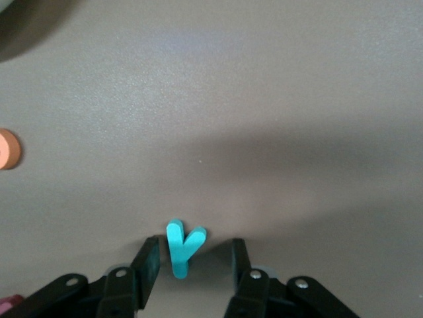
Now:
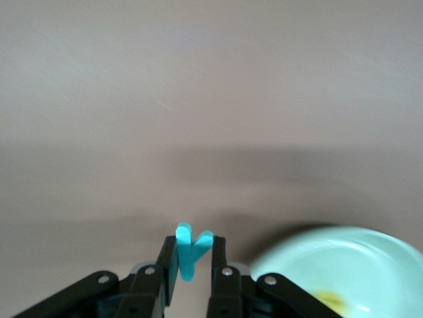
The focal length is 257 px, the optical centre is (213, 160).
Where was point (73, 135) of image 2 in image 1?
[337, 104]
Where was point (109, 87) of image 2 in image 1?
[382, 18]
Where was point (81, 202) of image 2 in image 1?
[357, 200]
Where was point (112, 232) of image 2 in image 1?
[406, 236]
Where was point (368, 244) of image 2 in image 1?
out of view
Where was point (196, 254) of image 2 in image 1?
moved
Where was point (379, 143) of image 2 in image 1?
out of view
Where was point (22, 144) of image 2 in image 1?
[267, 134]
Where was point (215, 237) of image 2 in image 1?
on the gripper
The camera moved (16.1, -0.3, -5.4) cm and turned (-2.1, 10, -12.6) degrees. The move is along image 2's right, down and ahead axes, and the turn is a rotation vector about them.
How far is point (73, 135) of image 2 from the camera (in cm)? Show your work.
Same point in image 1: (337, 104)
Lens distortion: small
Corrected for the turn = (337, 104) rotated by (2.1, -10, 12.6) degrees = (296, 120)
Shift in x = 296 - 73 = 223 px
Pixels from centre = 296 - 213 = 83 px
Depth = (focal length * move right - pixels from centre * move ahead) / shift = (257 * 16.1 - 83 * (-5.4)) / 223 = (4137.7 - (-448.2)) / 223 = 4585.9 / 223 = 20.6 cm
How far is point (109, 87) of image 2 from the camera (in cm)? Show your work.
Same point in image 1: (382, 18)
Lens distortion: small
Corrected for the turn = (382, 18) rotated by (2.1, -10, 12.6) degrees = (351, 53)
Shift in x = 351 - 109 = 242 px
Pixels from centre = 351 - 213 = 138 px
Depth = (focal length * move right - pixels from centre * move ahead) / shift = (257 * 16.1 - 138 * (-5.4)) / 242 = (4137.7 - (-745.2)) / 242 = 4882.9 / 242 = 20.2 cm
